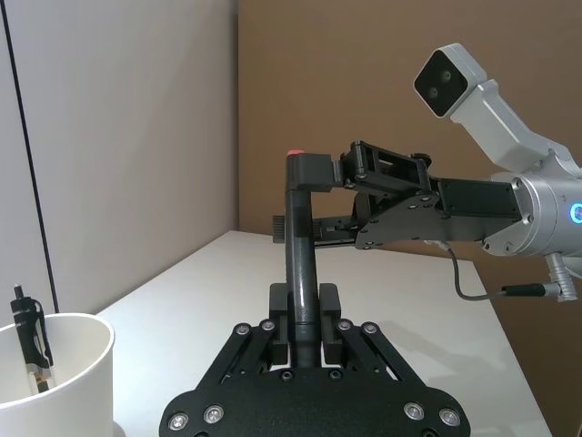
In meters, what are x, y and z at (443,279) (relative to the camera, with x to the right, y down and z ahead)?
(0.282, 0.109, 0.656)

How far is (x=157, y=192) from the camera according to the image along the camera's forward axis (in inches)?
22.53

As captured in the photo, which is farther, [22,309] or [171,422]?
[22,309]

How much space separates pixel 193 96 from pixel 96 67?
0.715 feet

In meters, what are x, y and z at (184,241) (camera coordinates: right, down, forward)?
(-0.198, 0.039, 0.667)

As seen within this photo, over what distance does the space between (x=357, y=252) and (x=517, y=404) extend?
0.435m

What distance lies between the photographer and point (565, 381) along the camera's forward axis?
719 millimetres

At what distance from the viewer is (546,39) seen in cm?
59.1

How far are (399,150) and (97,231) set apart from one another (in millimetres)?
550

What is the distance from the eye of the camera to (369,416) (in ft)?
0.371

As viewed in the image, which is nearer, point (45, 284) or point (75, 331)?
point (75, 331)

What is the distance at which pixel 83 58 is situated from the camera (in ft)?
1.347

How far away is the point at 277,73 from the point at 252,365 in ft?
2.284

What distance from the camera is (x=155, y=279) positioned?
566 mm

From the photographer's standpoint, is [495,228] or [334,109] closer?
[495,228]

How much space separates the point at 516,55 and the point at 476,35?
73 millimetres

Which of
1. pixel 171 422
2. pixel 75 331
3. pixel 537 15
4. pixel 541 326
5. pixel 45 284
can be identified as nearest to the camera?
pixel 171 422

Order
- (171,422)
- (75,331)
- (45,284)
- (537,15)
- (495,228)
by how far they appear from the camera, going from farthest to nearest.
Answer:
(537,15) > (45,284) > (75,331) > (495,228) > (171,422)

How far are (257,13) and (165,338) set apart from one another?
63.7cm

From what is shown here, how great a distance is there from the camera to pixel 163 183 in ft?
1.919

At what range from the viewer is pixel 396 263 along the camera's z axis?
726 millimetres

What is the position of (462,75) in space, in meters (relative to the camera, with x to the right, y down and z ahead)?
(0.130, -0.109, 0.267)

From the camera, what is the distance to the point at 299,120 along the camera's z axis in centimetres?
75.2
